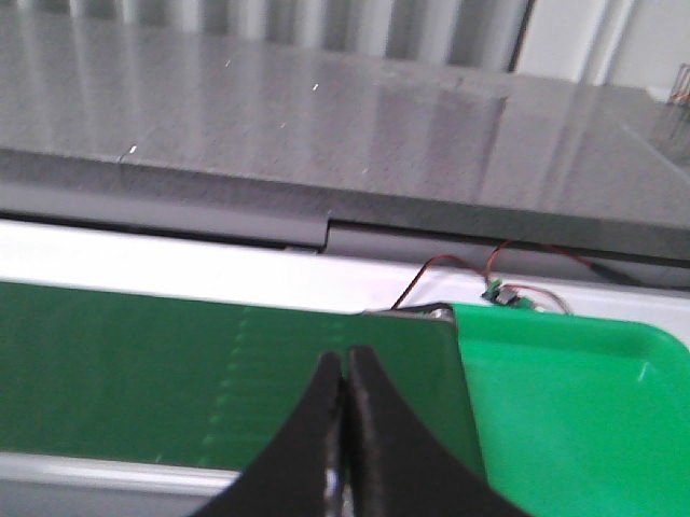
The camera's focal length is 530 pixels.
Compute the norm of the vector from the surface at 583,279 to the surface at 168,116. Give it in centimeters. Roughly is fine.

They're about 55 cm apart.

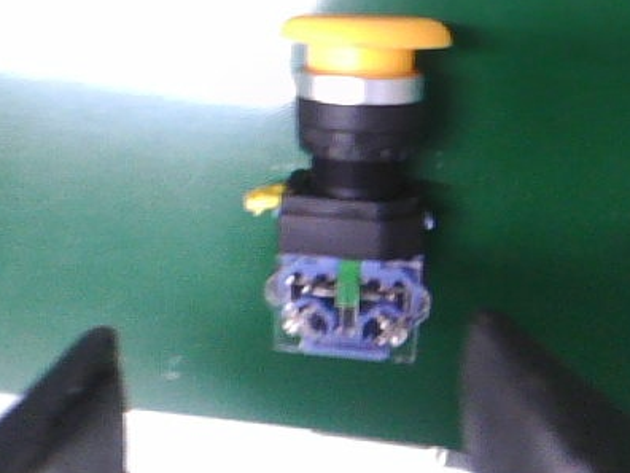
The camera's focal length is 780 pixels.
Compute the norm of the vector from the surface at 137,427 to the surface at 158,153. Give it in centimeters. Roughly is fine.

They're about 9 cm apart.

